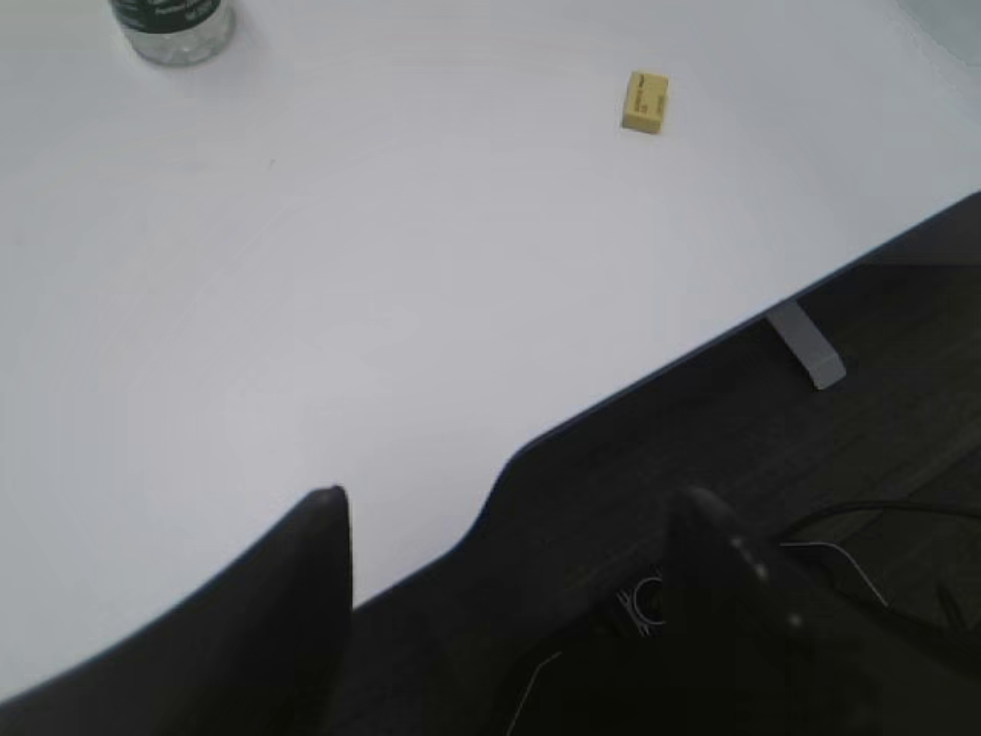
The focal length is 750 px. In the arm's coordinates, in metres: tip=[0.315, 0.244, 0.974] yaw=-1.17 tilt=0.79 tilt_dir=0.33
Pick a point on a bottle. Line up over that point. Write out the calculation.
Bottle: at (172, 31)
Where the gripper would land: (439, 664)
Gap right in the picture ≈ -0.158 m
Gap up in the picture ≈ 0.288 m
Picture right, in the arm's axes = (cos(yaw), sin(yaw)) = (cos(-1.17), sin(-1.17)) = (0.390, -0.921)
Picture up, in the arm's axes = (-sin(yaw), cos(yaw)) = (0.921, 0.390)
Move = gap right * picture right + gap up * picture up = -0.158 * (0.390, -0.921) + 0.288 * (0.921, 0.390) = (0.204, 0.258) m
Target = tip + move = (0.315, 0.244) + (0.204, 0.258) = (0.519, 0.502) m
Distance to move = sqrt(0.204^2 + 0.258^2) = 0.329 m
Lined up before moving (within 0.02 m)? 0.329 >= 0.02, so no
